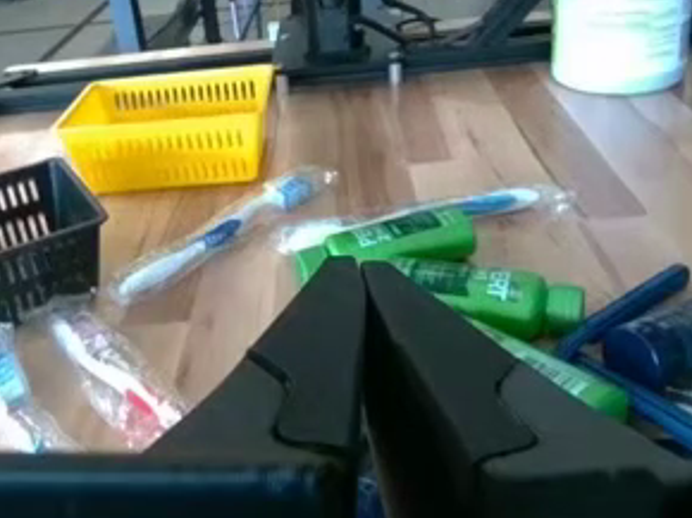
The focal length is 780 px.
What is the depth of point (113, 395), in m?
0.352
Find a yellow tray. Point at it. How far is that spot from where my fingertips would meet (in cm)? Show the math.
Where the fingertips would meet: pixel (358, 310), depth ≈ 11.0 cm
Yellow tray: pixel (163, 130), depth ≈ 56.1 cm
Forward = object depth − fingertip depth = 56.1 − 11.0 = 45.1 cm
Right of the fingertips ≈ -9.9 cm
Down from the fingertips ≈ -5.2 cm
Total distance = √(forward² + right² + down²) = √(45.1² + (-9.9)² + (-5.2)²) = 46.5 cm
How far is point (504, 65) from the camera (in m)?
0.737
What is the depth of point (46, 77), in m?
0.844
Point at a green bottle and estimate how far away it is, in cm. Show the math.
Location: (433, 235)
Edge pixels: (335, 233), (476, 233)
Size in the image = 476 − 335 = 141 px
Physical size ≈ 7.6 cm
Depth = focal length × physical size ÷ size in the image = 780 × 7.6 ÷ 141 = 42.0 cm
